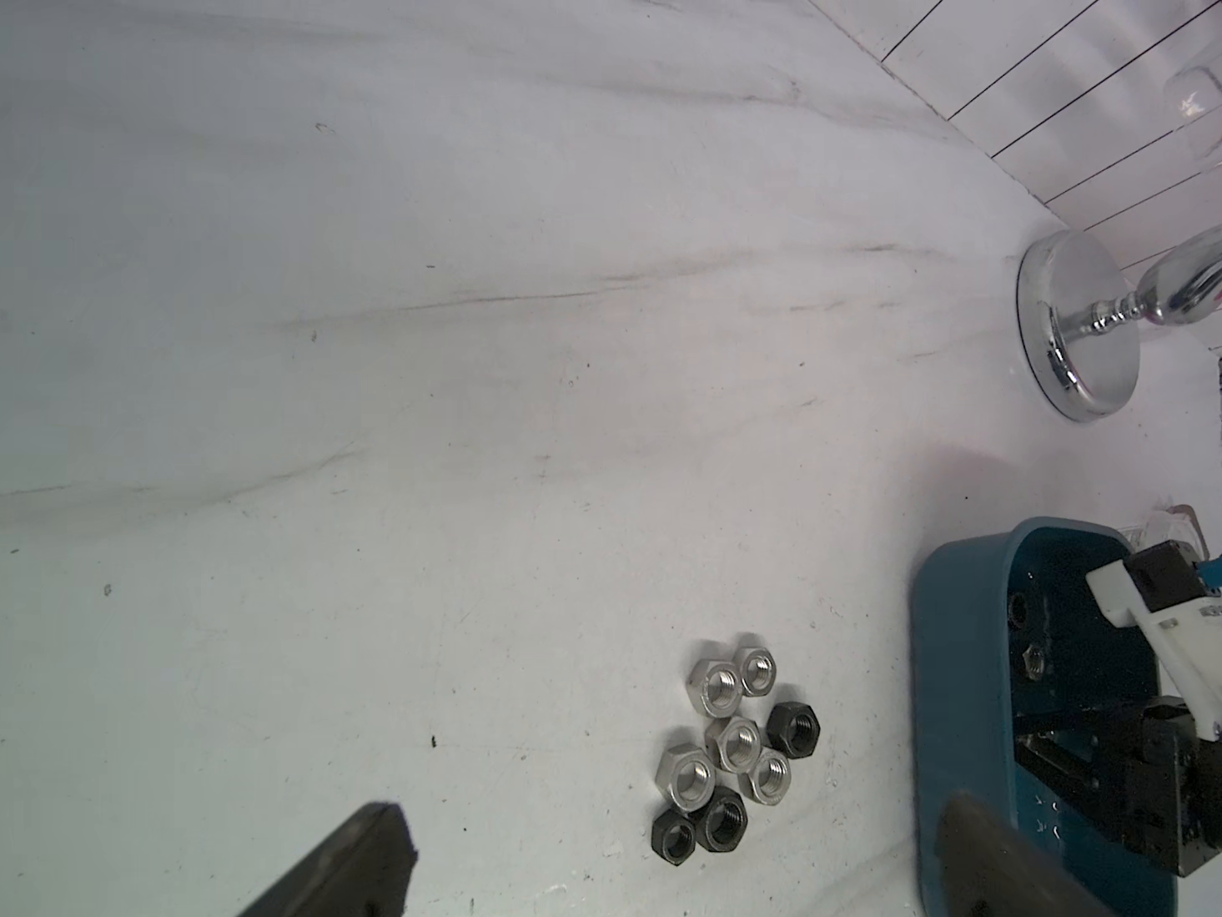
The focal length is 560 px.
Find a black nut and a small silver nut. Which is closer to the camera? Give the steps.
Black nut: pixel (792, 724), depth ≈ 29.2 cm
Small silver nut: pixel (686, 777), depth ≈ 26.1 cm
Compare the depths: 26.1 < 29.2
Answer: small silver nut
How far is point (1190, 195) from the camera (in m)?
0.451
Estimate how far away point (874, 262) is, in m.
0.365
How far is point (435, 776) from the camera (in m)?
0.211
